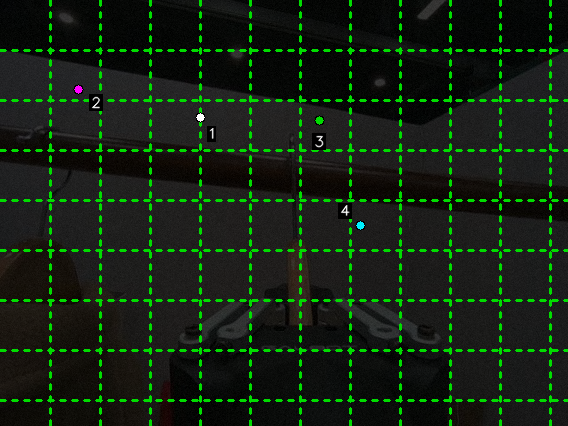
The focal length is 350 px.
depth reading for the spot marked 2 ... 0.881 m
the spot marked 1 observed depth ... 0.933 m
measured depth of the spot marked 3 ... 0.999 m
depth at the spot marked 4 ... 1.005 m
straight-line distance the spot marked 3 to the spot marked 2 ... 0.641 m
